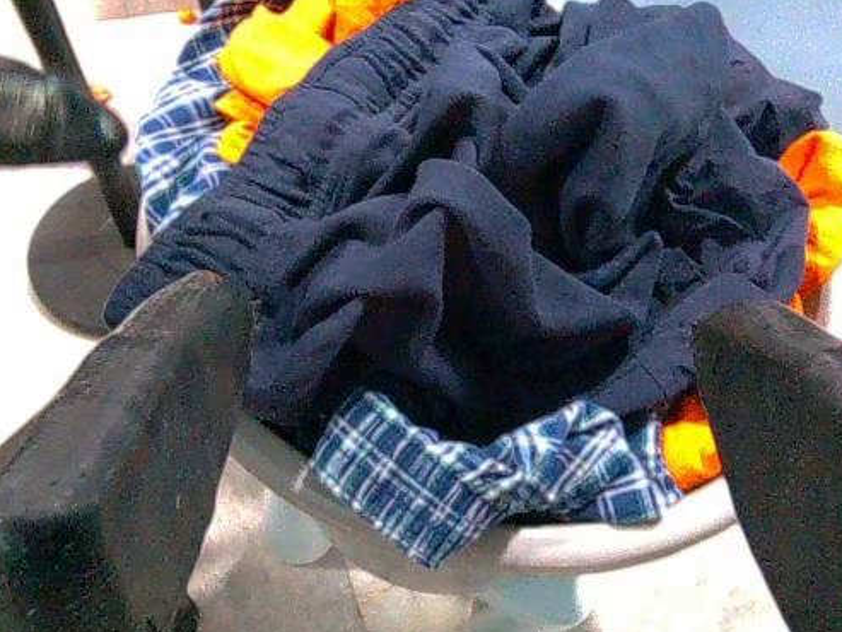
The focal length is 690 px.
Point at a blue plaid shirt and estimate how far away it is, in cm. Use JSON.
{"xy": [431, 492], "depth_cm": 22.7}
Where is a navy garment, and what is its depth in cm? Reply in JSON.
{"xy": [487, 219], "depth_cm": 23.0}
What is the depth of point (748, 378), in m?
0.088
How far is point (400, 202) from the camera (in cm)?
25.6
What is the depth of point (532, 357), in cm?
27.2
